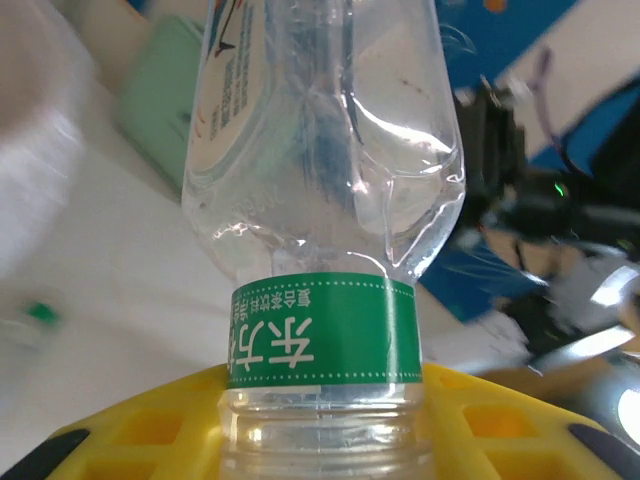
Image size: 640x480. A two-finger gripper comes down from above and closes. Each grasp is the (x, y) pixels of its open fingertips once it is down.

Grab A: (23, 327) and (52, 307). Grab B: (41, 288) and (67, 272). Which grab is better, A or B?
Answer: A

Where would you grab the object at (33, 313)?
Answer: [[6, 300], [70, 334]]

